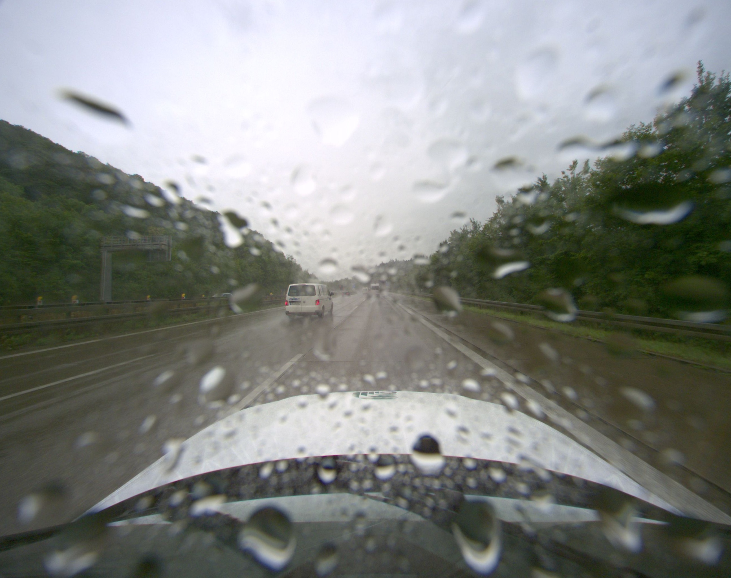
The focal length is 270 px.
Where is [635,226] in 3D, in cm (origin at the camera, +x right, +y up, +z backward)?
(1082, 246, -1118)

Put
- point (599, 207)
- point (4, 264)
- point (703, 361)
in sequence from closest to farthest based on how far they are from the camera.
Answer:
point (703, 361) → point (599, 207) → point (4, 264)

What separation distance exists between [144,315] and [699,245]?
72.0 feet

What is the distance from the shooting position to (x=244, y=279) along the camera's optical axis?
250 feet

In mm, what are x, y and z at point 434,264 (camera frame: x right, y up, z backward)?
(11633, 4132, -49742)

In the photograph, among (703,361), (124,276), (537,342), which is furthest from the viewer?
(124,276)

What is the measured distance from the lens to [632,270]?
1152 cm

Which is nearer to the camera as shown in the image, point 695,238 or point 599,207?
point 695,238

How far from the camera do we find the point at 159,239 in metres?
35.3

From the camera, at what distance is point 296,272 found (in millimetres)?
12967

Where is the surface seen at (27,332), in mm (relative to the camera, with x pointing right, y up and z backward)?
(-10392, -1357, -8279)

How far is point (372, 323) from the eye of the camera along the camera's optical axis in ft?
38.8

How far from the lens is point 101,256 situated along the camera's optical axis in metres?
36.8

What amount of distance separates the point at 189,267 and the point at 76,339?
5307 cm

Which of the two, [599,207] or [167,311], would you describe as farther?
[167,311]

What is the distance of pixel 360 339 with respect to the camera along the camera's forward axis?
317 inches

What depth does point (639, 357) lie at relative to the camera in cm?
573

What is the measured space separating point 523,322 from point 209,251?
6629cm

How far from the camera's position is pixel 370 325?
37.2ft

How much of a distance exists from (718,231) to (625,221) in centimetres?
336

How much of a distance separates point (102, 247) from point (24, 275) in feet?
35.0

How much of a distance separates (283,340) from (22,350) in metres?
7.68

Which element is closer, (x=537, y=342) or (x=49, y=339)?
(x=537, y=342)
